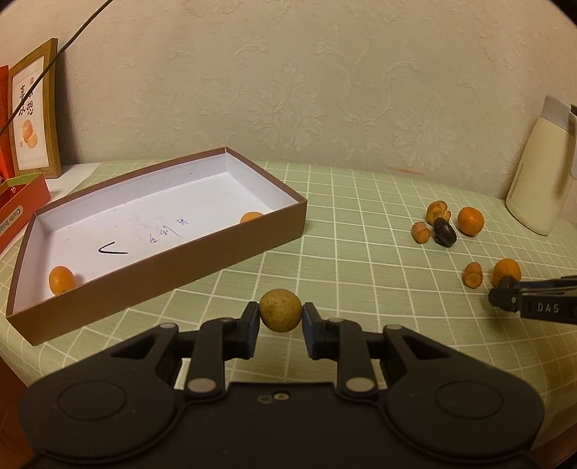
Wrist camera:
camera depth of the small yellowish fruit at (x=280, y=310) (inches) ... 6
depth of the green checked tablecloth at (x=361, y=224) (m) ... 0.34
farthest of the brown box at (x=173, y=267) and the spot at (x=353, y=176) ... spot at (x=353, y=176)
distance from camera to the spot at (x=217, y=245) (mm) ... 243
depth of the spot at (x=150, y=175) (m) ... 0.36
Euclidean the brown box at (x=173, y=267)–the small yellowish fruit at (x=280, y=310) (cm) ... 13
